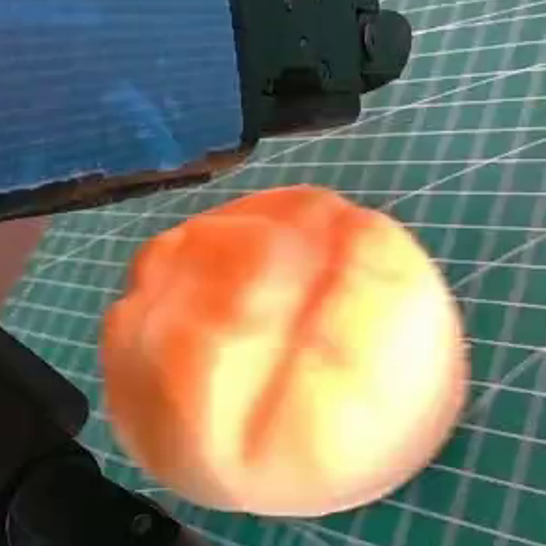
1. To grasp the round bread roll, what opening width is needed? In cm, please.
7.2
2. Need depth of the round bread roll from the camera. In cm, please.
13.4
